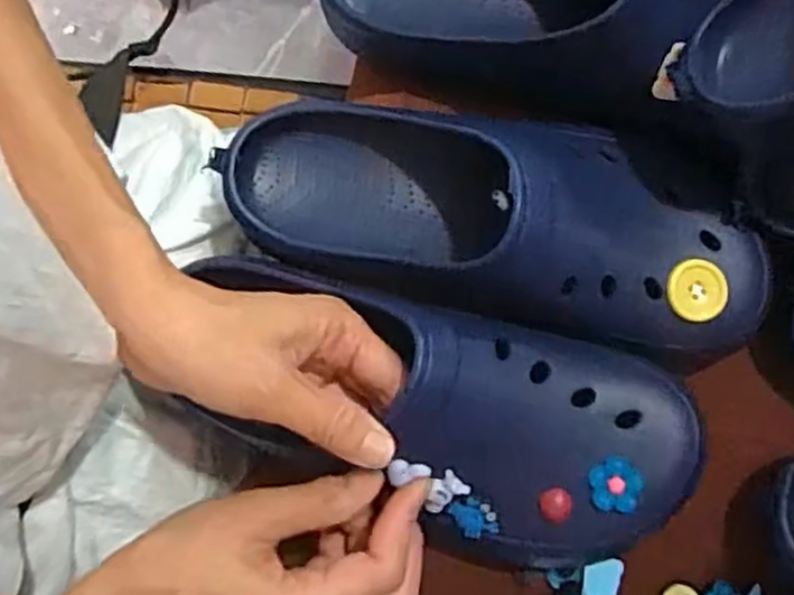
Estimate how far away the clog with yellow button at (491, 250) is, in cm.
39.7
